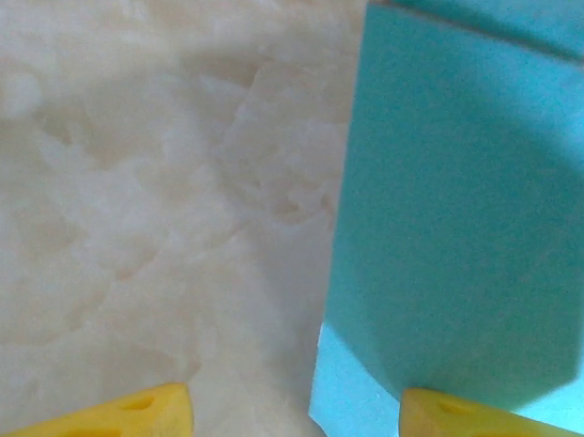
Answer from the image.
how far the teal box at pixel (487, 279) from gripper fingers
51 mm
